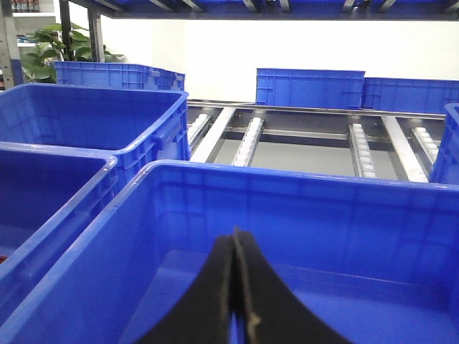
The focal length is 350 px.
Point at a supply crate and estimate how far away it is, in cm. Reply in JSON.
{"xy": [281, 87], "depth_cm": 146.8}
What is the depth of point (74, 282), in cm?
32.9
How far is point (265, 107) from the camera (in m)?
1.14
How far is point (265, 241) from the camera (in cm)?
51.8
